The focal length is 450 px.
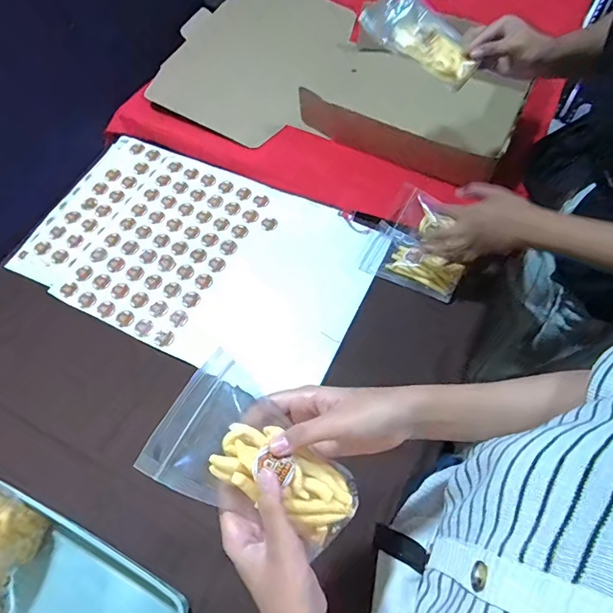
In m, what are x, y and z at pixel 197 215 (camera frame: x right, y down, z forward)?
(-0.201, -0.168, 0.823)

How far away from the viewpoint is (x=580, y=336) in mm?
856

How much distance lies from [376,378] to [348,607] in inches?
14.48

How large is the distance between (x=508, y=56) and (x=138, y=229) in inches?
26.19

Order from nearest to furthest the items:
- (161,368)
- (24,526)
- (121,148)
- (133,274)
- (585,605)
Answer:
(585,605)
(24,526)
(161,368)
(133,274)
(121,148)

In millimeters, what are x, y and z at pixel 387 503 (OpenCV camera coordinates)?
(106, 259, 588)

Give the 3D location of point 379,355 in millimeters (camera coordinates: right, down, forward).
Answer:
(131, 88, 803)

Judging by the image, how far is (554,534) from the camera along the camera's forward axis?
0.255 meters

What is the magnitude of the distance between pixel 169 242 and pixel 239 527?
1.886 feet

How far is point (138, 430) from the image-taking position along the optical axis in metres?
0.607

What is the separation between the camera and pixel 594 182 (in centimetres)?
65.5

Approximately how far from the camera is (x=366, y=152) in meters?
0.841

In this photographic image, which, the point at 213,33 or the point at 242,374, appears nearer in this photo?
the point at 242,374

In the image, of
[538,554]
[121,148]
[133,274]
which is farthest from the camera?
[121,148]

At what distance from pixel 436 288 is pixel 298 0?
0.694 m

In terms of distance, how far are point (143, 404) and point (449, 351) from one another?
1.630ft

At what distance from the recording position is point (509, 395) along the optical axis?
0.382m

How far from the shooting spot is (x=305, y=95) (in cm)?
79.3

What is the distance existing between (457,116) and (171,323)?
0.722 m

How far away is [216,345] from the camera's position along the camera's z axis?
0.708 metres

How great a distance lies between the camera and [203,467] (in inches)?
12.71

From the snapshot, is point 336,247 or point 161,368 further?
point 336,247

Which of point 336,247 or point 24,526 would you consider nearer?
point 24,526
